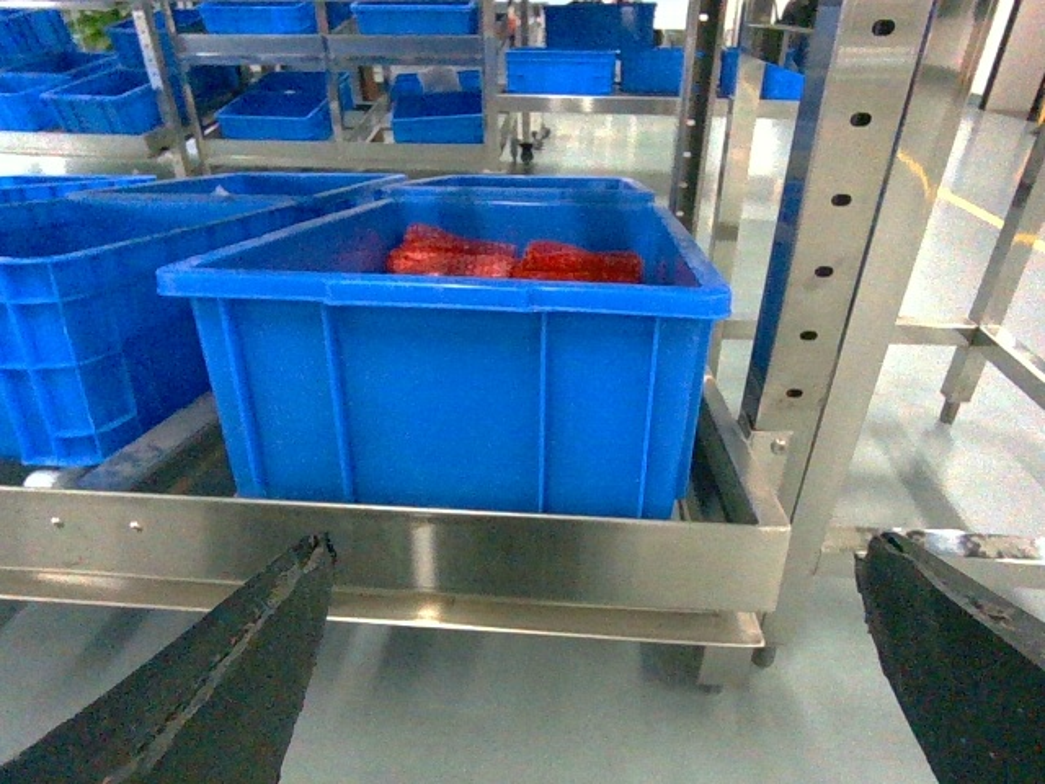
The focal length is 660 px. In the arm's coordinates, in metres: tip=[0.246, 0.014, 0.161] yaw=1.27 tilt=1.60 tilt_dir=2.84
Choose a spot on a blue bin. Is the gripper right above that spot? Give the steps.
Blue bin: at (516, 396)
Going straight down, the gripper lands: below the picture
Error right in the picture ~ -0.023 m
Error up in the picture ~ 0.284 m
Picture right, in the arm's axes = (cos(yaw), sin(yaw)) = (cos(1.27), sin(1.27)) = (0.296, 0.955)
Picture up, in the arm's axes = (-sin(yaw), cos(yaw)) = (-0.955, 0.296)
Move = error right * picture right + error up * picture up = -0.023 * (0.296, 0.955) + 0.284 * (-0.955, 0.296) = (-0.278, 0.062) m
Goal = tip + move = (0.246, 0.014) + (-0.278, 0.062) = (-0.032, 0.076) m
Distance to move = sqrt((-0.278)**2 + 0.062**2) = 0.285 m
Lined up (within 0.02 m)? 0.285 >= 0.02, so no
